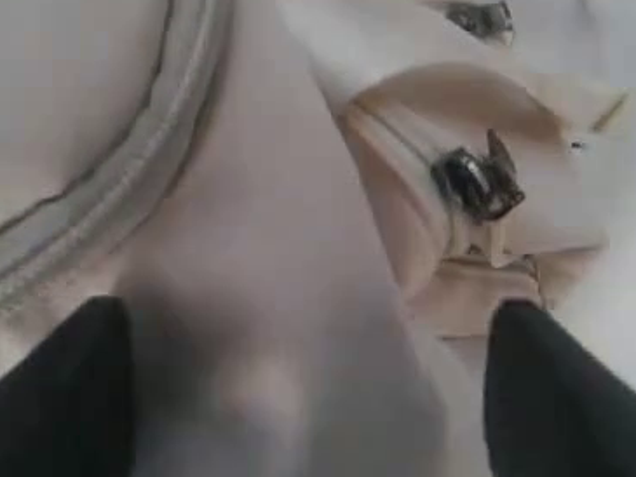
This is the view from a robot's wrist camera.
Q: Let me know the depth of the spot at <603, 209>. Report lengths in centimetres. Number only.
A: 29.6
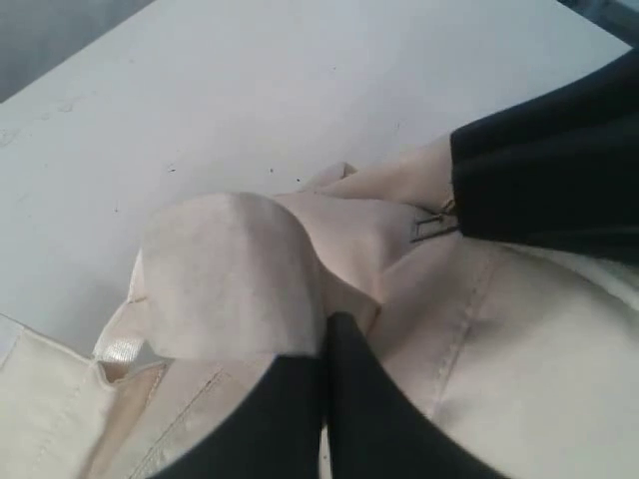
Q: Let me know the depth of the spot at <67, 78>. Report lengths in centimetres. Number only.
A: 44.1
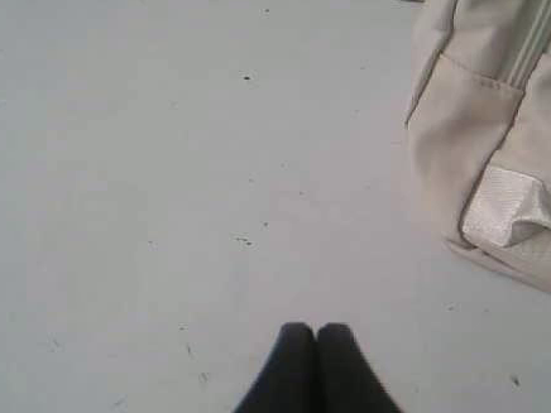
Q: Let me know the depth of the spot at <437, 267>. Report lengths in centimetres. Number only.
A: 29.5
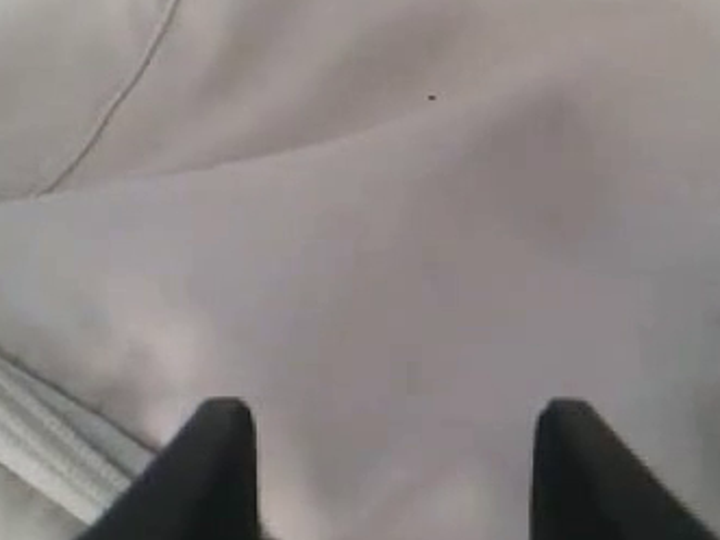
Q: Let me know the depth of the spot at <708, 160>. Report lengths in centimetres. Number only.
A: 28.4
